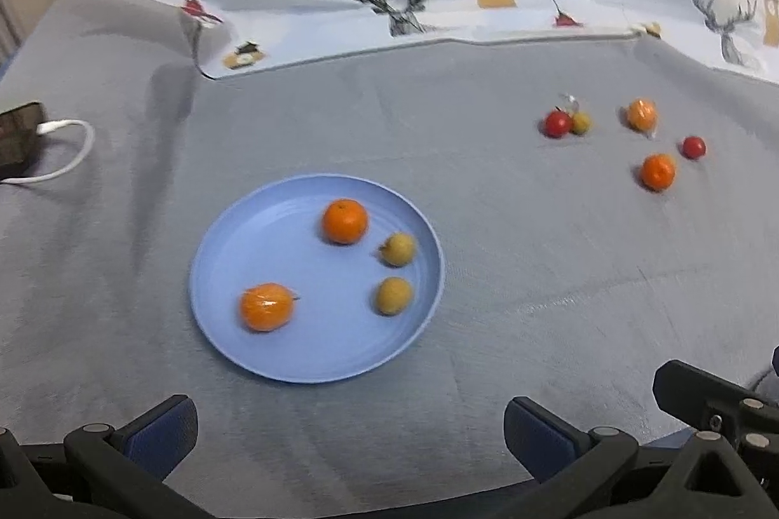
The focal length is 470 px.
Which direction, left or right, would you tug the blue plate near (x=241, y=332) to get it farther from the middle of the image? Answer: left
If the gripper is at the image centre, which way, right or left, must it move in the image to get away from the blue plate near (x=241, y=332)? Answer: right
